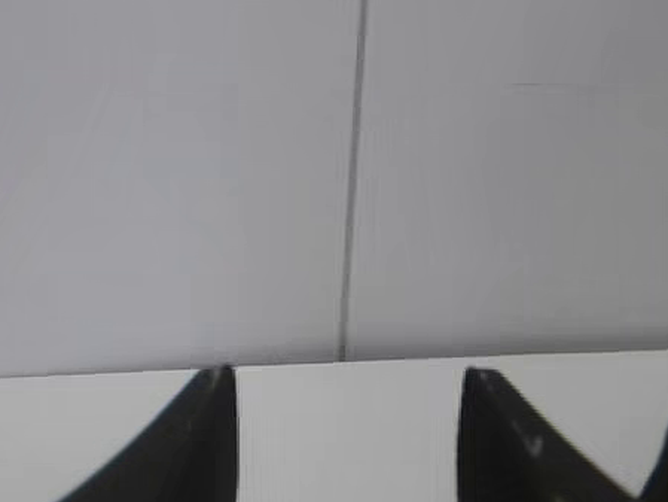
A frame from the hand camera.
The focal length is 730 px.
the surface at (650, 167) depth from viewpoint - 56.6 centimeters
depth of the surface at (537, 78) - 53.1 centimeters
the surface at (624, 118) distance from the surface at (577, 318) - 16.5 centimeters
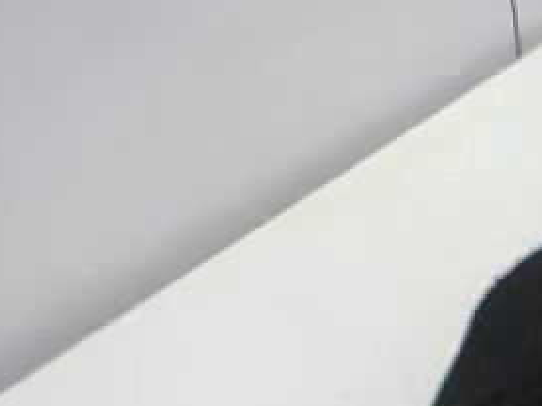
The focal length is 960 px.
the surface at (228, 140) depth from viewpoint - 48.0 centimeters
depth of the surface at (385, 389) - 36.1 centimeters
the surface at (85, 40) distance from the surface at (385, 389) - 19.6 centimeters
